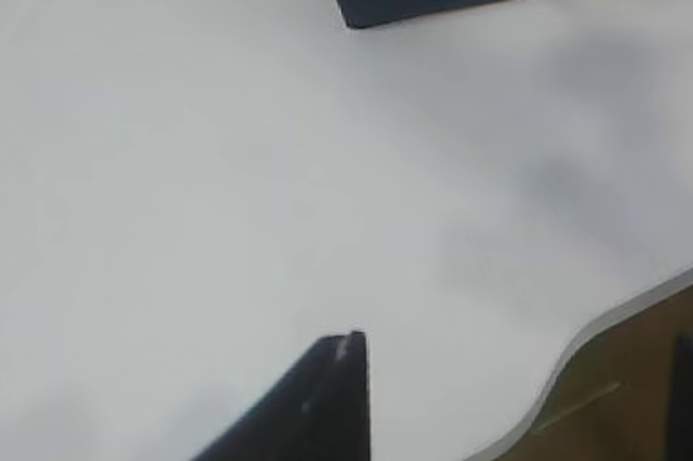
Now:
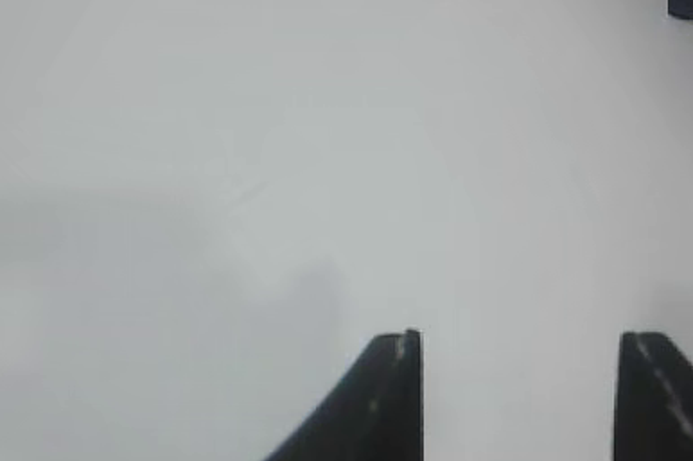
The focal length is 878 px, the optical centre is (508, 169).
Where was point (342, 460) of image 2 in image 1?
on the gripper
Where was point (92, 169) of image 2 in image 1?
out of view
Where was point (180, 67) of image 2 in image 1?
out of view
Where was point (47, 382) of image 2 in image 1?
out of view
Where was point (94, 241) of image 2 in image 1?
out of view
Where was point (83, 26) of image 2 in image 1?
out of view
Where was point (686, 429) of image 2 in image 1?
on the gripper
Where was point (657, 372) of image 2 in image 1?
on the gripper
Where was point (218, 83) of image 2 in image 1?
out of view
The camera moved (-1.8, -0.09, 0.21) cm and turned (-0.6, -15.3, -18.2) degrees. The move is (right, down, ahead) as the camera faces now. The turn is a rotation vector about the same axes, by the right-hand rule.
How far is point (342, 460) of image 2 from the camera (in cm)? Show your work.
In image 1: it moves with the camera, so can't triangulate
Depth by eye ≈ 8.3 cm
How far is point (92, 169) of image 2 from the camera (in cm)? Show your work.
In image 1: out of view, so can't triangulate
Depth by eye ≈ 38.9 cm
